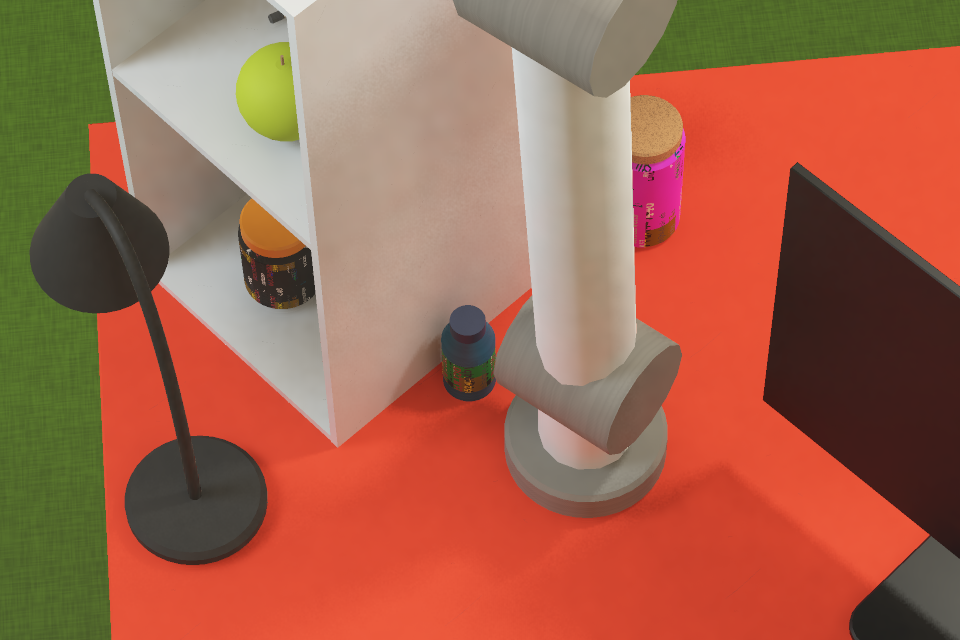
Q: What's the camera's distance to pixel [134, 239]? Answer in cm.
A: about 253 cm
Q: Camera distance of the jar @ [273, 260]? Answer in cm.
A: about 271 cm
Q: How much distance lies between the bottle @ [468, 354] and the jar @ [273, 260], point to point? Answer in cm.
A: about 19 cm
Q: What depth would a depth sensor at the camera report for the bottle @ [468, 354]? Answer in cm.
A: about 268 cm
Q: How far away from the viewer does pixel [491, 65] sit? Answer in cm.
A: about 248 cm
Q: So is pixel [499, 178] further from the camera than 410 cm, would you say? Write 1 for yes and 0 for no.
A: 0
